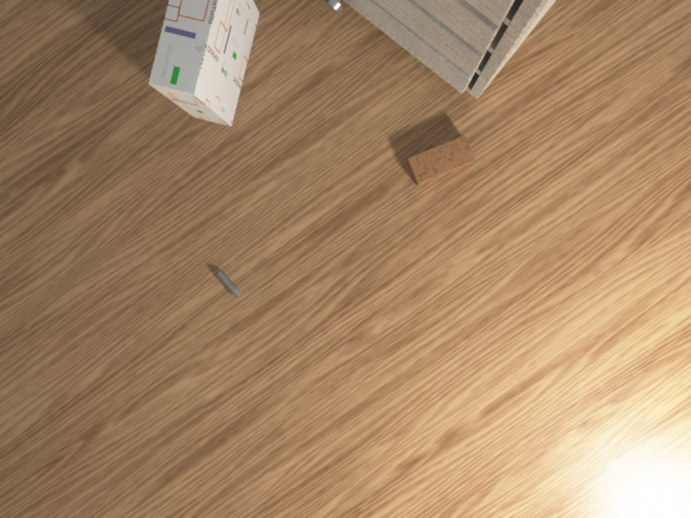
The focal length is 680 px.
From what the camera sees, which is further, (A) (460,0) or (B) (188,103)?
(B) (188,103)

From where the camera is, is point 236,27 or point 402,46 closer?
point 236,27

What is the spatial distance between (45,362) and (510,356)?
686 millimetres

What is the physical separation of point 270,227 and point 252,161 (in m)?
0.101

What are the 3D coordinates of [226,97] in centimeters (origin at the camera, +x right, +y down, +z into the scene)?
(-16.3, -22.2, 93.2)

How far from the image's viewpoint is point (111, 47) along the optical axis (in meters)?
1.004

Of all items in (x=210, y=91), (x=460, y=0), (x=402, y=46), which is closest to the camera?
(x=460, y=0)

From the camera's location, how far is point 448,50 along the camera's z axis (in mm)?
842

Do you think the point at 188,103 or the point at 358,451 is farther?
the point at 358,451

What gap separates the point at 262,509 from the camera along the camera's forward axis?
1.002 meters

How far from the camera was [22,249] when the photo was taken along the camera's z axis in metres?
1.014

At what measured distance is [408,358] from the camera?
0.989 meters

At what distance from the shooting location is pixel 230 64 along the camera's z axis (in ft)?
2.980

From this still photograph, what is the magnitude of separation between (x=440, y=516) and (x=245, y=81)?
0.695 meters

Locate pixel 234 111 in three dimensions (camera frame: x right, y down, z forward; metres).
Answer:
(-0.162, -0.215, 0.992)

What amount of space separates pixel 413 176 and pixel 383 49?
0.621ft

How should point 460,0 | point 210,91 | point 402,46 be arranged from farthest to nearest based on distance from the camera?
point 402,46 → point 210,91 → point 460,0

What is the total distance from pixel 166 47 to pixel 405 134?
358 millimetres

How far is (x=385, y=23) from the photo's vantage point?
0.927 metres

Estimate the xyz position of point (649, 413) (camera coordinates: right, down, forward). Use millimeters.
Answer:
(435, 222, 974)

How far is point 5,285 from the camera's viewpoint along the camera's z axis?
1.016 metres

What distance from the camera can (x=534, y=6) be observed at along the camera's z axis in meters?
0.614

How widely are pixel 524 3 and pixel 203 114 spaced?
1.584 feet
